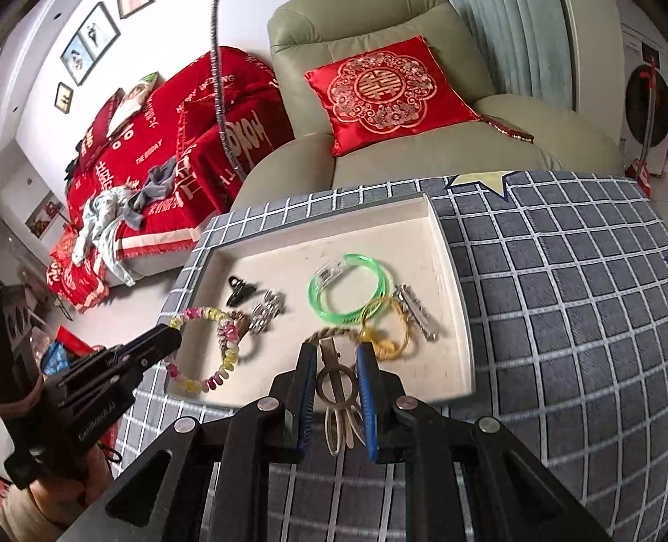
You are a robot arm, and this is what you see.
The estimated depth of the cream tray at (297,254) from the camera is thirty-three centimetres.
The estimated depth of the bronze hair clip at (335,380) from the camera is twelve centimetres.
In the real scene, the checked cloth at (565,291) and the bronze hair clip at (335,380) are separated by twenty-two centimetres, point to point.
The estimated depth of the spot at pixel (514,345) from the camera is eighteen centimetres.
